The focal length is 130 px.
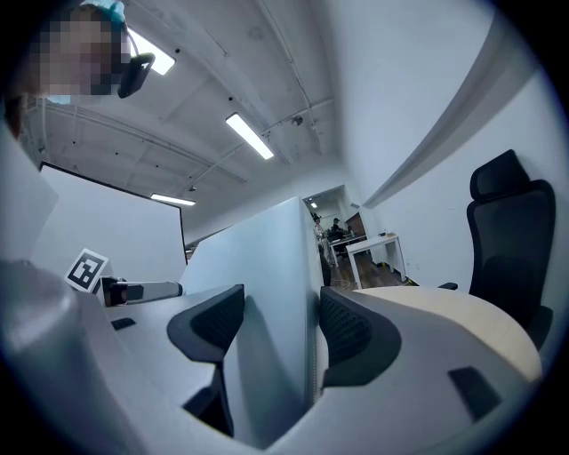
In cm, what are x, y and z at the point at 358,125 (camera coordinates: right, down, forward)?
(102.0, -126.9, 136.6)

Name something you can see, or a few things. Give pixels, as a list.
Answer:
- table (471,318)
- folder (266,292)

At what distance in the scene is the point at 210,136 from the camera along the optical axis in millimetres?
2255

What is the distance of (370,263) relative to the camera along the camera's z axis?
2.990 m

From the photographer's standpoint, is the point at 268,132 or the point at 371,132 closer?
the point at 371,132

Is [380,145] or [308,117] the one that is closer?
[380,145]

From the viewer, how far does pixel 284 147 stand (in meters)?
2.849

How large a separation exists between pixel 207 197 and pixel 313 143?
14.022 ft

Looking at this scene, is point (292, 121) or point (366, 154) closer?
point (366, 154)

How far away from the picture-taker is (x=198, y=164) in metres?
3.117

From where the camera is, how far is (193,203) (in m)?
3.548

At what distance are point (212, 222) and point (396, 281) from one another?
5.439 m

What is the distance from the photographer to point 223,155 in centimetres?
292.1

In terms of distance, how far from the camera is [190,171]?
10.582ft

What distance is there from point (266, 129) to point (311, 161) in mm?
1775

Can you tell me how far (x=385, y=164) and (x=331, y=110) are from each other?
60.91 inches

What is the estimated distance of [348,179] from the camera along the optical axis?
3001 mm

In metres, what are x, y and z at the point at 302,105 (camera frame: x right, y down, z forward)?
(0.409, -2.105, 1.917)
